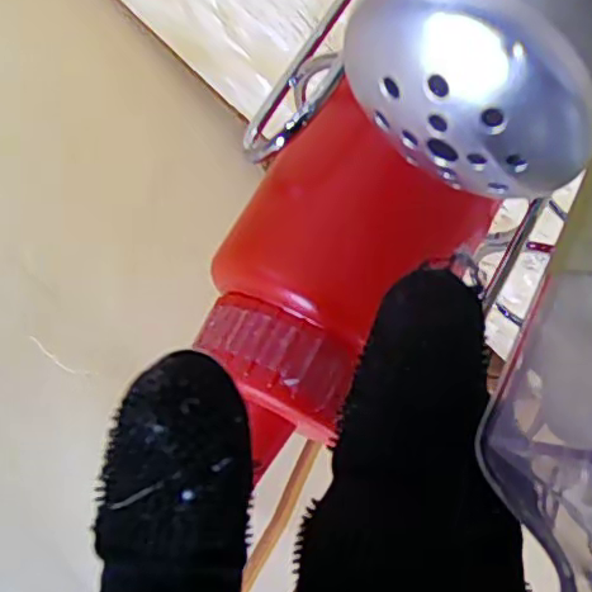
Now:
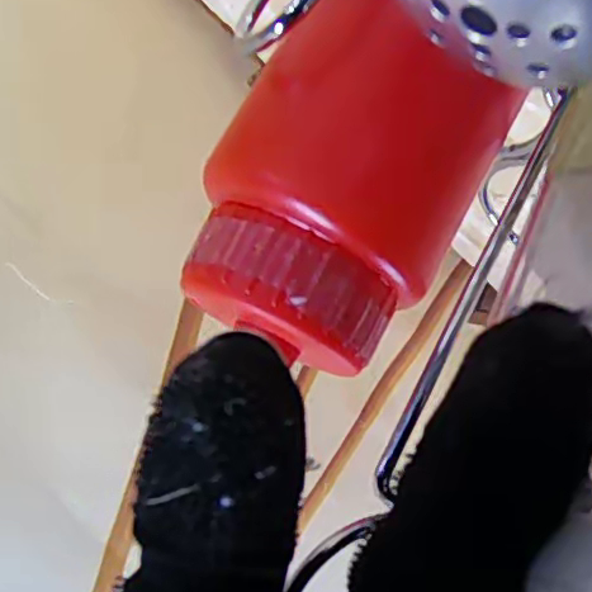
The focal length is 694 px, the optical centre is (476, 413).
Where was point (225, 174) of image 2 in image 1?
[229, 267]
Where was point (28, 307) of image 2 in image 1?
[48, 378]
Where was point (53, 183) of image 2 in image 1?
[77, 262]
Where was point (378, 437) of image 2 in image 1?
hidden
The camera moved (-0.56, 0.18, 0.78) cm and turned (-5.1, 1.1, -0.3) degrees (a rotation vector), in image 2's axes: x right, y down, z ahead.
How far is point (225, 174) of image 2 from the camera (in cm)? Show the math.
Match in image 1: (229, 267)
Lens distortion: small
Without the rotation = (229, 267) rotated by (5.1, -1.1, 0.3) degrees = (209, 198)
Shift in y = 198 − 174 = 24 px
Pixels from centre = 198 − 413 = -215 px
Depth = (focal length × move down − pixels from centre × move ahead) ÷ shift = (694 × 0.18 − (-215) × 0.78) ÷ 24 = (124.92 − (-167.7)) ÷ 24 = 292.62 ÷ 24 = 12.2 cm
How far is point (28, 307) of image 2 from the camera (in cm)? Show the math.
Match in image 1: (48, 378)
Lens distortion: small
Without the rotation = (48, 378) rotated by (5.1, -1.1, 0.3) degrees = (26, 312)
Shift in y = 312 − 307 = 5 px, too small to triangulate
Depth ≈ 28.0 cm
